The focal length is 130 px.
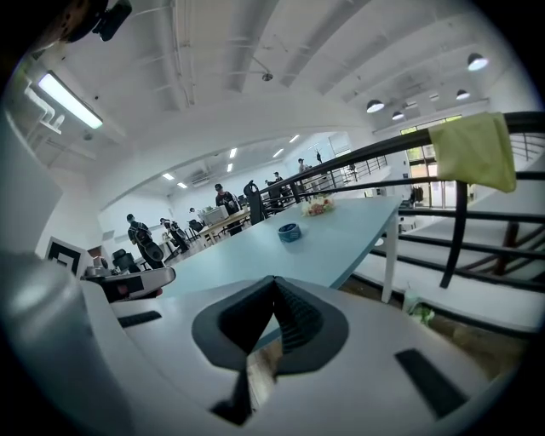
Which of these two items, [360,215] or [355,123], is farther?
[355,123]

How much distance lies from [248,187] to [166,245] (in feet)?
17.68

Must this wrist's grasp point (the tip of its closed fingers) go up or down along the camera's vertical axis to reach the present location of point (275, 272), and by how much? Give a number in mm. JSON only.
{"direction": "down", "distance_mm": 106}

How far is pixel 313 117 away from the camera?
3.21m

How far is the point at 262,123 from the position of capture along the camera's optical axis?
8.824 feet

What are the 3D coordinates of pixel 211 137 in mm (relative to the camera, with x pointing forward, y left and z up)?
(2312, 1295, 1650)

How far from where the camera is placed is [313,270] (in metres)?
0.29

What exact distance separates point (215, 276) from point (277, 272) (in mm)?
258

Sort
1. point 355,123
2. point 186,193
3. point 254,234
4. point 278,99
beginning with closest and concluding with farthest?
1. point 254,234
2. point 278,99
3. point 355,123
4. point 186,193

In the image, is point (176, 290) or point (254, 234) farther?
point (254, 234)

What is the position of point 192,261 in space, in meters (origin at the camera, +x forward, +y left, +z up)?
(0.685, 0.494, -0.278)

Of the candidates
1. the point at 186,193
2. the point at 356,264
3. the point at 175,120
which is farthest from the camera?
the point at 186,193

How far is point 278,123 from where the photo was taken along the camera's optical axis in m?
2.84

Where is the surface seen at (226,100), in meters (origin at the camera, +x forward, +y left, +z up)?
(2.308, 1.079, 2.679)

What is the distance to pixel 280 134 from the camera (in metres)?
2.88

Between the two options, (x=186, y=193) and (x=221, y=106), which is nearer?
(x=221, y=106)

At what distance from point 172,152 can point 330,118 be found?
4586mm

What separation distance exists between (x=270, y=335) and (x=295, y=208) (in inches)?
34.93

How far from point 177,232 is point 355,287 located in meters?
5.34

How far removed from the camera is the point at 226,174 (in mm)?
5269

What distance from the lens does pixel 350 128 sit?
3.81 metres

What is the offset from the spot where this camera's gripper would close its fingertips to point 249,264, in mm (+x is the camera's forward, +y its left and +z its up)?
(335, 77, -120)

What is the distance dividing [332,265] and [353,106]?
6.74 meters

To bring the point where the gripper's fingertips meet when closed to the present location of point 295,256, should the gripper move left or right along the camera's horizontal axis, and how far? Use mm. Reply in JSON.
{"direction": "right", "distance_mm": 73}

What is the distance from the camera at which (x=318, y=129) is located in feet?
11.11

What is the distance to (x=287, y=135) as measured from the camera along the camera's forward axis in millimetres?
2998

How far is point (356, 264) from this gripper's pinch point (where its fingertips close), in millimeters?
274
